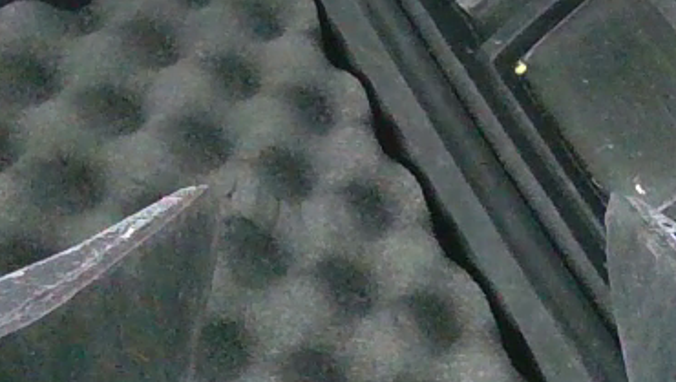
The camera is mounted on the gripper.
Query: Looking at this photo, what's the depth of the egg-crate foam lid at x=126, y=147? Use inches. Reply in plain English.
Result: The distance from the camera to the egg-crate foam lid at x=126, y=147 is 12.1 inches.
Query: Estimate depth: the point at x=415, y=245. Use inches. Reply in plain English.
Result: The camera sees the point at x=415, y=245 at a depth of 12.1 inches.
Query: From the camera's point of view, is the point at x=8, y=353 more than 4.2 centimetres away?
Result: Yes.
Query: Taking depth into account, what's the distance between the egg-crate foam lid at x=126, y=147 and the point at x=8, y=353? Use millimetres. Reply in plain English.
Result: The distance from the egg-crate foam lid at x=126, y=147 to the point at x=8, y=353 is 229 millimetres.
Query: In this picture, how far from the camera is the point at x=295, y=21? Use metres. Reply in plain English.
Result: The point at x=295, y=21 is at a depth of 0.355 metres.
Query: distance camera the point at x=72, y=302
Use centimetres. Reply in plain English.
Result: Measured from the camera, the point at x=72, y=302 is 9.8 centimetres away.
